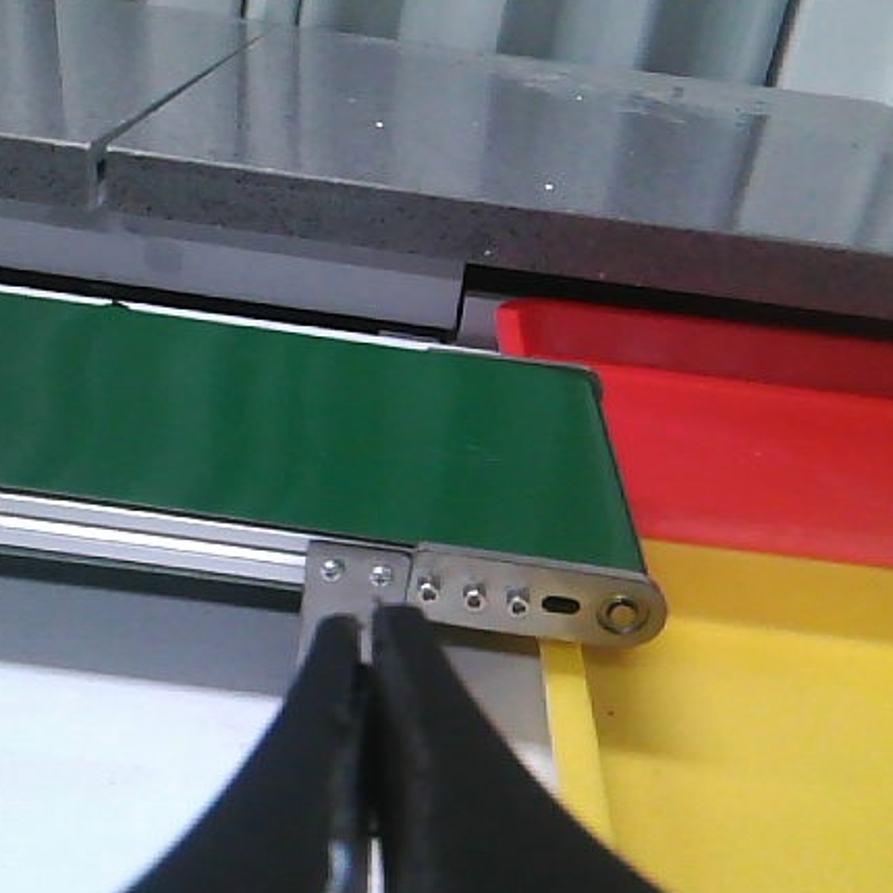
If the end effector should aim straight at the yellow tray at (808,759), what in-plane move is needed?
[A] 5.9 inches left / 6.5 inches down [B] 5.9 inches right / 6.5 inches down [C] 5.9 inches left / 6.5 inches up [D] 5.9 inches right / 6.5 inches up
[B] 5.9 inches right / 6.5 inches down

Could you estimate how far the yellow tray is from the camera?
[A] 7.2 inches [B] 3.7 inches [C] 26.9 inches [D] 13.9 inches
[D] 13.9 inches

